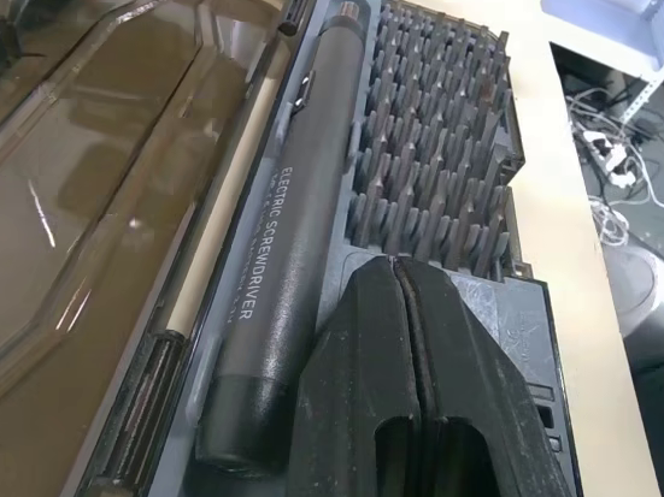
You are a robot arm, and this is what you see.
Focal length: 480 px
> What's the depth of the grey electric screwdriver at pixel (288, 247) in this frame in m?
0.098 metres.
> How far does the camera sit from point (462, 270) in m?
0.116 metres.
> From the camera's point of view, which is nearer: point (350, 177) or point (476, 89)?
Point (350, 177).
> What's the 3D distance point (104, 23) to the grey electric screwdriver at pixel (288, 247) in m?
0.115 metres.
> Between point (81, 182) and point (104, 23), which is nearer the lens?
Point (81, 182).
> What's the distance from my viewpoint to point (359, 29) in m?
0.164 metres.
> Tell me how far into the scene point (124, 1) sits, measured from the camera. Measure in m.
0.166 metres.
